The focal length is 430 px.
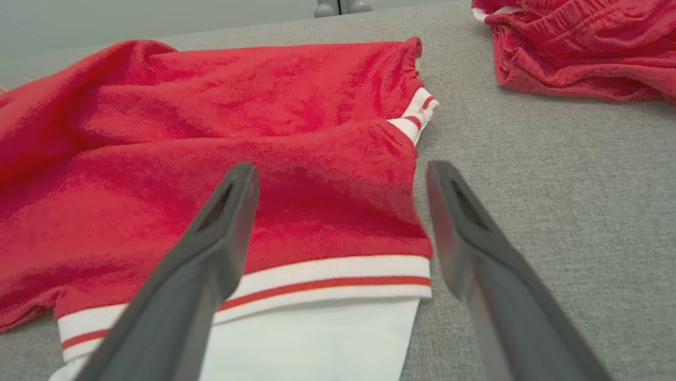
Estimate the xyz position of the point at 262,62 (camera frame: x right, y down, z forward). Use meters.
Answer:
(-0.047, -0.080, 0.258)

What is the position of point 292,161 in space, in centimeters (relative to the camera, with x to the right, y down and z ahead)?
(-2.0, -1.2, 18.4)

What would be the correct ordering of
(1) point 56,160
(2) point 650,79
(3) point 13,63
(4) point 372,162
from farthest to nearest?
(3) point 13,63 → (1) point 56,160 → (2) point 650,79 → (4) point 372,162

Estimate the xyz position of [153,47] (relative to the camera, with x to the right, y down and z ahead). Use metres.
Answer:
(-0.123, -0.094, 0.271)

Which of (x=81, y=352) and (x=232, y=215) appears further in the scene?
(x=81, y=352)

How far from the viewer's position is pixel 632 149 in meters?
0.23

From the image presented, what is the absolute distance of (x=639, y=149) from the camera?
22.6cm

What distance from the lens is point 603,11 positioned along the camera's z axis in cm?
23.0

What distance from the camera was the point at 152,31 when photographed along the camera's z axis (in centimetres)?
79.4

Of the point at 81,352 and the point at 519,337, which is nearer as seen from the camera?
the point at 519,337

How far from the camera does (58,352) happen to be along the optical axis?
0.19 meters

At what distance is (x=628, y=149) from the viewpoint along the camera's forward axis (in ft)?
0.74

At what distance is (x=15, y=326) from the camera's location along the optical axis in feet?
0.67

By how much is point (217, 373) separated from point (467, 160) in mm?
159

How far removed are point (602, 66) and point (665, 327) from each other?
144mm

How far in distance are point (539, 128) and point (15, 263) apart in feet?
0.94

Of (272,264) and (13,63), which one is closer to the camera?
(272,264)

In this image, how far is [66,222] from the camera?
0.769 feet

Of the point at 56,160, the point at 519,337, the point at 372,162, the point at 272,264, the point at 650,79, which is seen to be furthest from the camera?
the point at 56,160

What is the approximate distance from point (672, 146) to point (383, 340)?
0.609 feet

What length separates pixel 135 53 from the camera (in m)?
0.26

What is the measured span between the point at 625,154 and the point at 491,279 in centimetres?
19.4

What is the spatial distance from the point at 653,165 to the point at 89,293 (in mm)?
280
